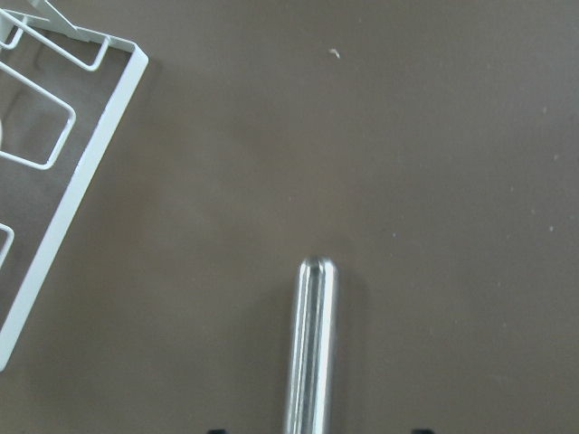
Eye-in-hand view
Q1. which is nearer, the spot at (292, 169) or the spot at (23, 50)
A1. It looks like the spot at (292, 169) is nearer.

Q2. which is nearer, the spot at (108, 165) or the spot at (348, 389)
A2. It looks like the spot at (348, 389) is nearer.

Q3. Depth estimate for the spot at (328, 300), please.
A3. I'd estimate 8.8 in.

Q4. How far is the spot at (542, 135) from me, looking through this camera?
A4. That's 8.9 in.

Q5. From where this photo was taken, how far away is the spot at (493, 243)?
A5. Depth: 8.6 in.

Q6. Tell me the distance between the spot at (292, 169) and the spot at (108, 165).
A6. Straight line: 4.9 in.

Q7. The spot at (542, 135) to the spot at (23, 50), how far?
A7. Looks like 14.0 in.

